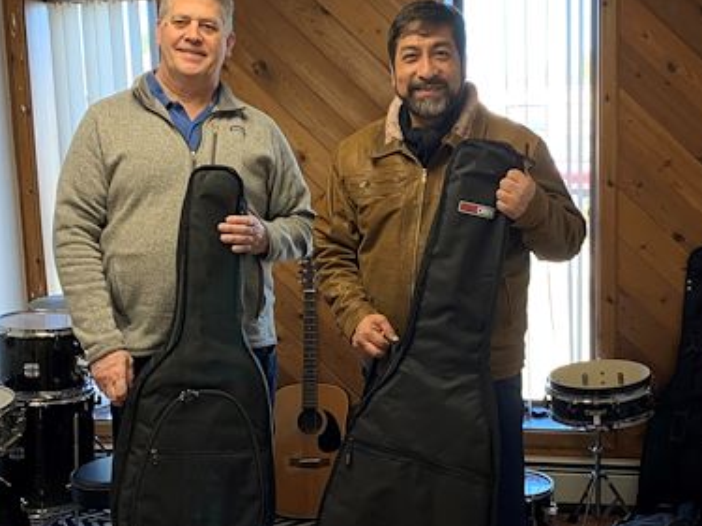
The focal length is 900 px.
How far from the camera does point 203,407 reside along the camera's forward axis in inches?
69.1

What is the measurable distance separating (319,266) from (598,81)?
4.78 feet

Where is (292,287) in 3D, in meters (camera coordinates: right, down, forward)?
(-0.20, 0.08, 3.23)

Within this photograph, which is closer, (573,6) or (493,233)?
(493,233)

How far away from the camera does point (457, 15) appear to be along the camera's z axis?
1683 mm

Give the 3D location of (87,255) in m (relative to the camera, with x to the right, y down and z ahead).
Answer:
(-0.51, -0.02, 1.78)

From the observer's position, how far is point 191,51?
1.78 m

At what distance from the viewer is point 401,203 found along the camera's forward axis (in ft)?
5.72

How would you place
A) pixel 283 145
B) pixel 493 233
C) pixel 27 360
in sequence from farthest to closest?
pixel 27 360 > pixel 283 145 > pixel 493 233

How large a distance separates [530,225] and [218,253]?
1.94 ft

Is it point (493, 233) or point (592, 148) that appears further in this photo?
point (592, 148)

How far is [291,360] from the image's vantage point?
3300 mm

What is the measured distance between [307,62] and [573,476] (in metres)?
1.68

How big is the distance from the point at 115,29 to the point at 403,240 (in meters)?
2.07

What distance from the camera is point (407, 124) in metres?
1.75

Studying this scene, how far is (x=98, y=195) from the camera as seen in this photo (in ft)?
5.93

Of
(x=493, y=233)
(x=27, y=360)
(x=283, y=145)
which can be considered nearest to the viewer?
(x=493, y=233)

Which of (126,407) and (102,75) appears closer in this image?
(126,407)

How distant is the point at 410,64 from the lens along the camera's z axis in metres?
1.68

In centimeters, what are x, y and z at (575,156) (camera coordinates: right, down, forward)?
(77, -36, 302)

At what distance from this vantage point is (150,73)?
1.86 meters

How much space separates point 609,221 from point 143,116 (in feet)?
5.57

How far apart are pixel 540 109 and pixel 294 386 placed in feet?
4.18
